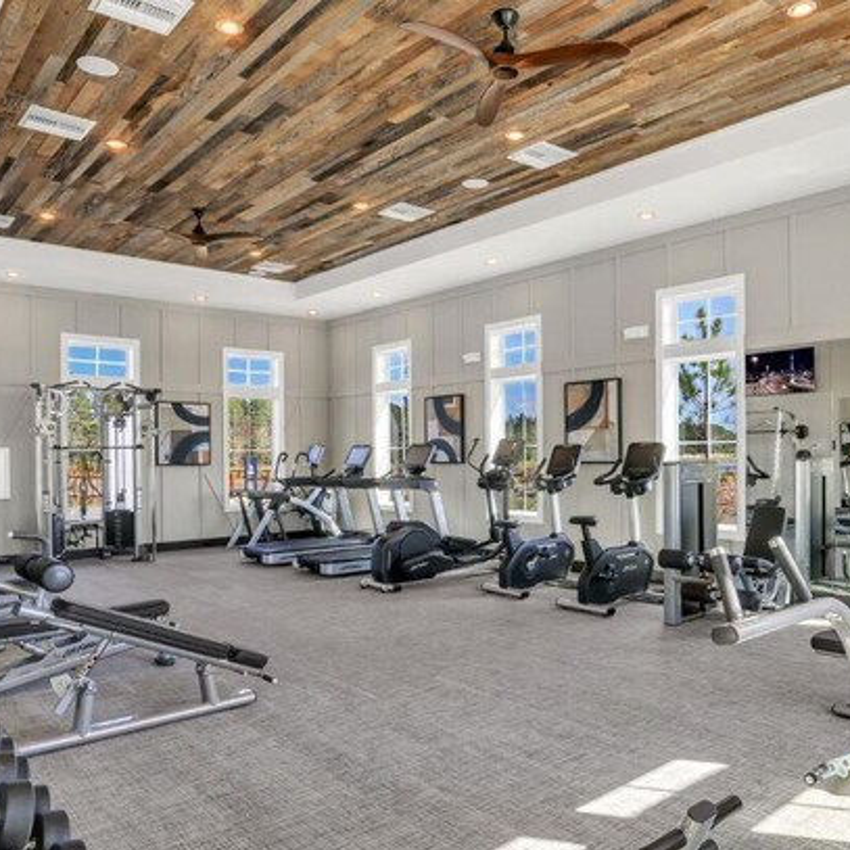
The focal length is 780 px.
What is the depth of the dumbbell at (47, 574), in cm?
365.8
